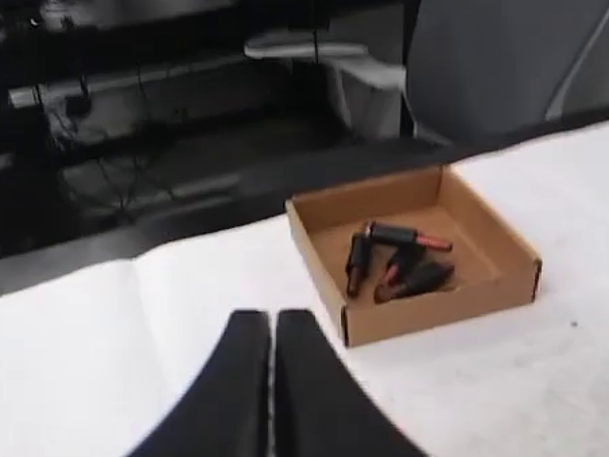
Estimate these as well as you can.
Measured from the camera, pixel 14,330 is 0.527 metres away.
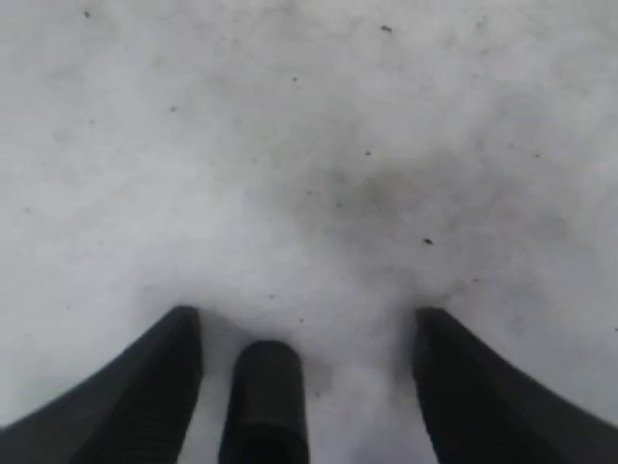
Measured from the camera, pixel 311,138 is 0.109 metres away.
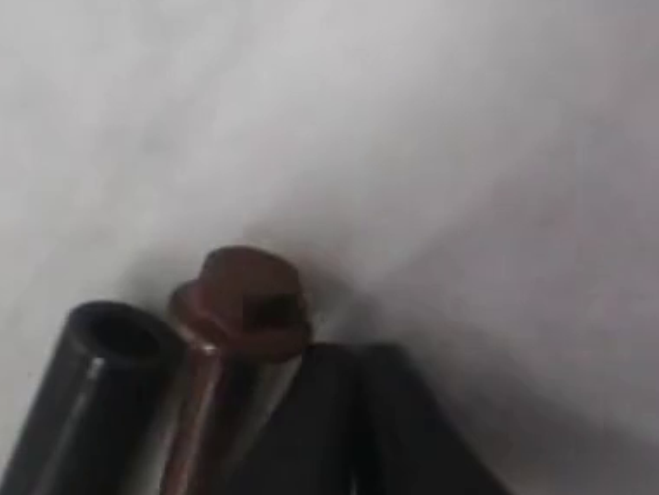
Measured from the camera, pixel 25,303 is 0.147 metres away.
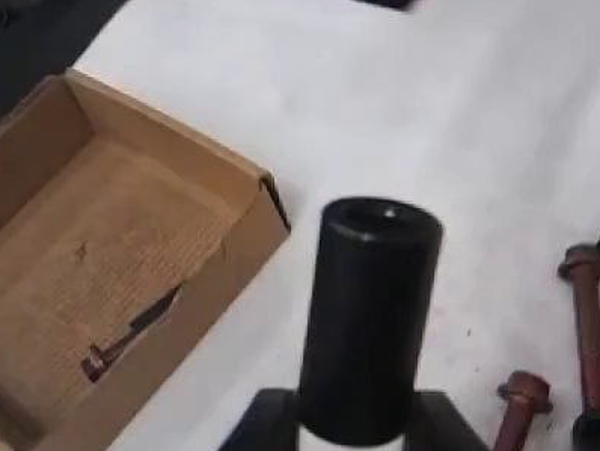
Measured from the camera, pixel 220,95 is 0.420 metres away.
